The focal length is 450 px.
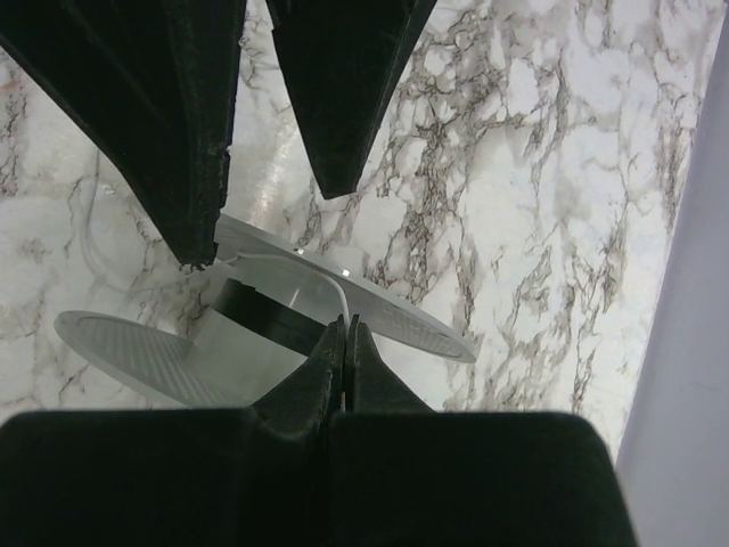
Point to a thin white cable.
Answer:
[337,285]

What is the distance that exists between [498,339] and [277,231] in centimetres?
22.7

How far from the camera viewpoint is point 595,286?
0.468 metres

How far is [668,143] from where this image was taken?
515 mm

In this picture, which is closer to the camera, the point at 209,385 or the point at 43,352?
the point at 209,385

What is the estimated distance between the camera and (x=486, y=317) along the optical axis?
1.367 ft

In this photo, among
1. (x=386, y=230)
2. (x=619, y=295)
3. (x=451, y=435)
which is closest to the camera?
(x=451, y=435)

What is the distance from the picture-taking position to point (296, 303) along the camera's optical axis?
208mm

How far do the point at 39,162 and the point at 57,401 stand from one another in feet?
0.517

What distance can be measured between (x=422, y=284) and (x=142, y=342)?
9.34 inches

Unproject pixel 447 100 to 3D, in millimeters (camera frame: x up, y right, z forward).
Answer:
(159, 72, 405)

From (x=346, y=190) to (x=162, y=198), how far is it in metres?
0.068

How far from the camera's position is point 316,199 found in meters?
0.358

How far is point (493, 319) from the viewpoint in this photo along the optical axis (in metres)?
0.420

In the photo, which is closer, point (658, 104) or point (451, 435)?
point (451, 435)

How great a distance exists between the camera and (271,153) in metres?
0.346

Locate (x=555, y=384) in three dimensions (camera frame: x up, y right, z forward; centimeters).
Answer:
(-10.9, 18.8, 44.6)

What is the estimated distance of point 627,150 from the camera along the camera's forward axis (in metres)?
0.490
